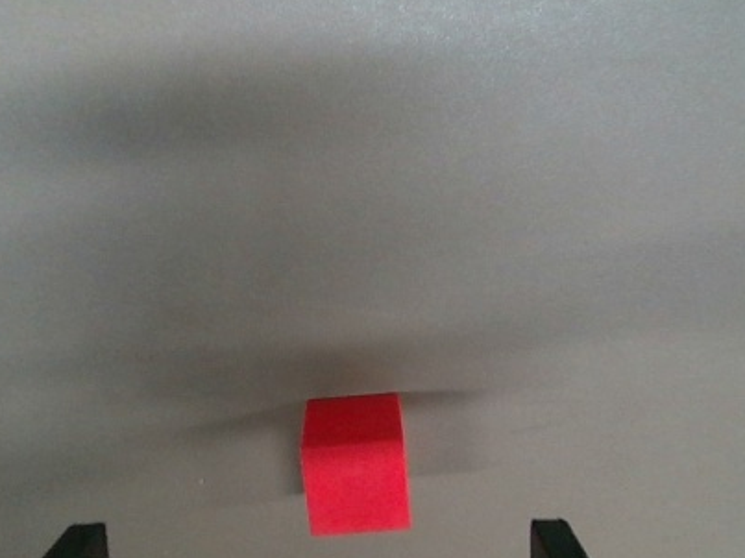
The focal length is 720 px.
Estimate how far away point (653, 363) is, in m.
0.268
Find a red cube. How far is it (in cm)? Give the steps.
Location: (354, 436)
Endpoints: (349, 398), (359, 531)
Size in pixels = sqrt((359 - 349)^2 + (531 - 398)^2) = 133 px
Actual size: about 4.7 cm
Depth = focal length * actual size / size in pixels = 720 * 4.7 / 133 = 25.4 cm
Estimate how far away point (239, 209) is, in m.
0.246
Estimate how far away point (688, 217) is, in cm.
25.0
